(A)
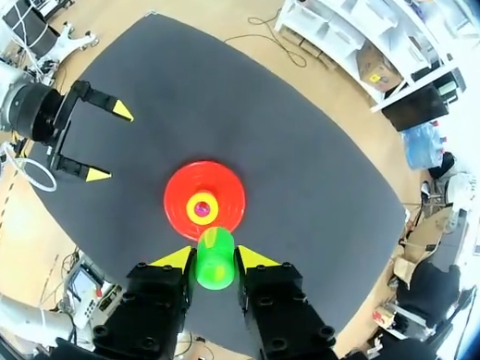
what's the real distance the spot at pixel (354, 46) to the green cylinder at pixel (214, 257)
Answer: 157.8 centimetres
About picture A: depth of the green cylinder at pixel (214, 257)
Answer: 10.1 centimetres
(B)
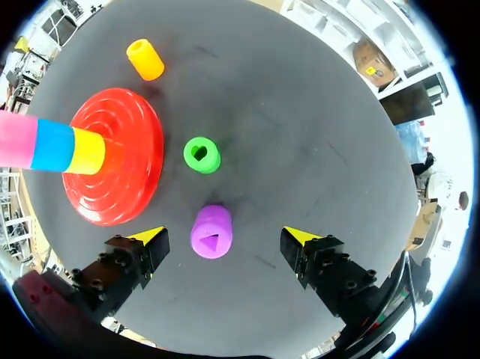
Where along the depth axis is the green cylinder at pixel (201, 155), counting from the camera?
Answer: 11.6 centimetres
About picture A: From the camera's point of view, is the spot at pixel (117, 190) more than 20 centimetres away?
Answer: Yes
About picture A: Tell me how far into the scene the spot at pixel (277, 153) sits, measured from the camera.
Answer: 44.7 centimetres
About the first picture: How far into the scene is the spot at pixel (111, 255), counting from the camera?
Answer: 36.9 centimetres
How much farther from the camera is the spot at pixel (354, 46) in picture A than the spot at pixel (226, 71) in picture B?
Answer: 82.0 centimetres
